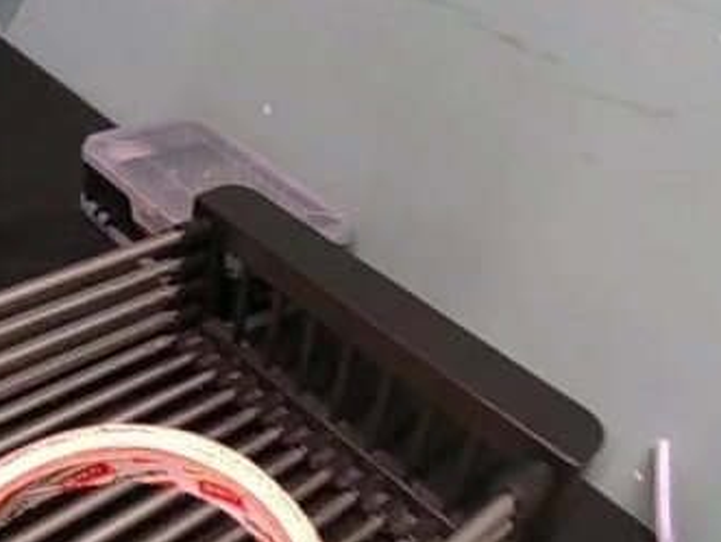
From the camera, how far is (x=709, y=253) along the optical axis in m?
0.356

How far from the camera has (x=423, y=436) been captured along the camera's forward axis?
0.350 meters

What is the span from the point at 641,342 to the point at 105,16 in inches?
17.56

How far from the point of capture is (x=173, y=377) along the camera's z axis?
413 mm

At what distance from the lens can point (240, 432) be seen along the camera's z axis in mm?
393

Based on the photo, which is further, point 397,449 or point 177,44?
point 177,44

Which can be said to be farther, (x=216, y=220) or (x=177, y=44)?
(x=177, y=44)

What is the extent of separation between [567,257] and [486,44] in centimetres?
10.5

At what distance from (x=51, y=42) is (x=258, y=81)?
26.5 cm

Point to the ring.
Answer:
(110, 451)

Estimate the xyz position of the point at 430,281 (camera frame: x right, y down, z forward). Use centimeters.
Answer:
(3.7, 0.6, 46.9)

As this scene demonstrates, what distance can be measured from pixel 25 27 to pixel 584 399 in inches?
22.13

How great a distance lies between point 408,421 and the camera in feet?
1.184

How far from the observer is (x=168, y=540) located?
0.328 m

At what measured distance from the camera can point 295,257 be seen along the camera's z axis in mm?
377

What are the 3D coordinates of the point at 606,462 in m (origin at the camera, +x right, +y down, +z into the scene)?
(0.119, 0.093, 0.421)

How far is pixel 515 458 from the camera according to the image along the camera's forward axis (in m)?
0.316

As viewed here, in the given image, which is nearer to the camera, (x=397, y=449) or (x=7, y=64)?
(x=397, y=449)
